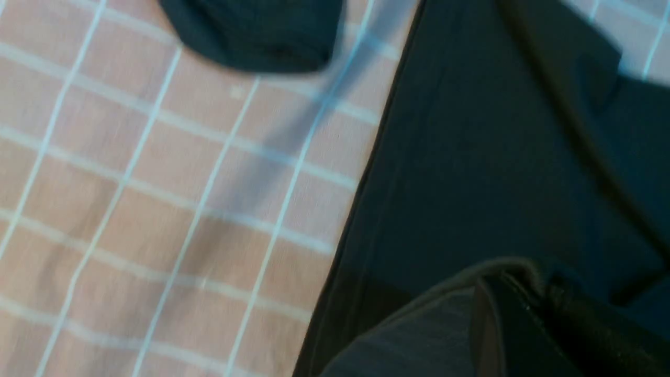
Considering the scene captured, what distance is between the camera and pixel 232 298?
0.899ft

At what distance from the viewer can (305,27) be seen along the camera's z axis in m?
0.26

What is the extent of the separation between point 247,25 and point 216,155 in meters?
0.08

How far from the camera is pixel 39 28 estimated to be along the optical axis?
264 millimetres

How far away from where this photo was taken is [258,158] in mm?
276

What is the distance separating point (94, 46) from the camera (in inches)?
10.54

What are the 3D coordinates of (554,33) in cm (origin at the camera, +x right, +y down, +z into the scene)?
(13.3, -9.8, 29.0)

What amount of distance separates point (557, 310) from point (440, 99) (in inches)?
8.21

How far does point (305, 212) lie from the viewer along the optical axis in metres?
0.28

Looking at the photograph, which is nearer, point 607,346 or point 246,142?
point 607,346

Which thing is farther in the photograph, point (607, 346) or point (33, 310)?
point (33, 310)

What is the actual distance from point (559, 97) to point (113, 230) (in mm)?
276

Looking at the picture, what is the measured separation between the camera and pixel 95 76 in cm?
26.7

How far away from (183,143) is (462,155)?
16.5 cm

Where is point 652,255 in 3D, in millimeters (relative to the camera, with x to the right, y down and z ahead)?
(201, 39, 302)

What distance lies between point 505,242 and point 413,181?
68 mm

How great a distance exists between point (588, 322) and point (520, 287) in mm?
18

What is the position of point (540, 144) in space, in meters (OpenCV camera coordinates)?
(0.126, -0.031, 0.293)

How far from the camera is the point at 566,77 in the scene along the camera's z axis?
293mm

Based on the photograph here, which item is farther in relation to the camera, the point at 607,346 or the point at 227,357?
the point at 227,357

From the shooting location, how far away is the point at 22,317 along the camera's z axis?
0.26 meters
